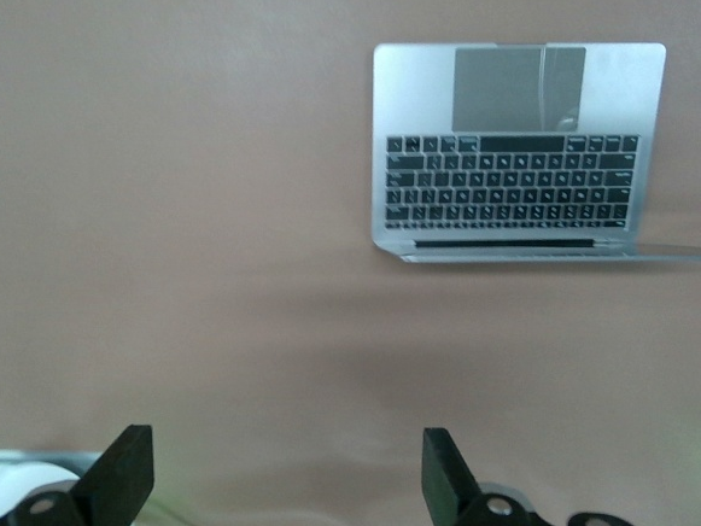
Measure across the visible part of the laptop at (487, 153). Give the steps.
Physical size ≈ 30.3 cm
Endpoints: (373, 153), (649, 153)
Apparent size = 649 - 373 = 276 px
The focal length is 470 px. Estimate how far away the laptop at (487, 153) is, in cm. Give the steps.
Depth = focal length * physical size / apparent size = 470 * 30.3 / 276 = 51.6 cm
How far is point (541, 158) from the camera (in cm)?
50.7
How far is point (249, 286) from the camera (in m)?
0.547
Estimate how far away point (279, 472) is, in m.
0.602
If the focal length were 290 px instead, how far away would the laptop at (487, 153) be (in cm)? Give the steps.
Depth = focal length * physical size / apparent size = 290 * 30.3 / 276 = 31.8 cm
